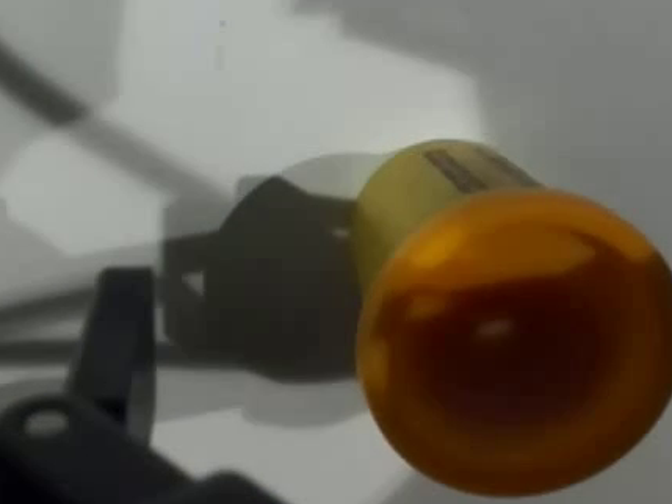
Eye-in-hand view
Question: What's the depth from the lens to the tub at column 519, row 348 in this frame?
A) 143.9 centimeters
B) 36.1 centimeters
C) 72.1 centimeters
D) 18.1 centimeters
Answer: D)

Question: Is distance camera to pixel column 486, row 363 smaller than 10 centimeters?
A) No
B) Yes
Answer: A)

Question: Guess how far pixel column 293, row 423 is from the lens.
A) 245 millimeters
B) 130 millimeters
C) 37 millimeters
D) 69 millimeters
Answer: A)

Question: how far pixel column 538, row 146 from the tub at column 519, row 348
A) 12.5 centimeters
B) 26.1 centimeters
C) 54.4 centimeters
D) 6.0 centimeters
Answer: D)

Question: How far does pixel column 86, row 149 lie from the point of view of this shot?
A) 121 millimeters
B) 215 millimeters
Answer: B)

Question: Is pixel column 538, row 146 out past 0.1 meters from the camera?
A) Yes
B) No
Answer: A)

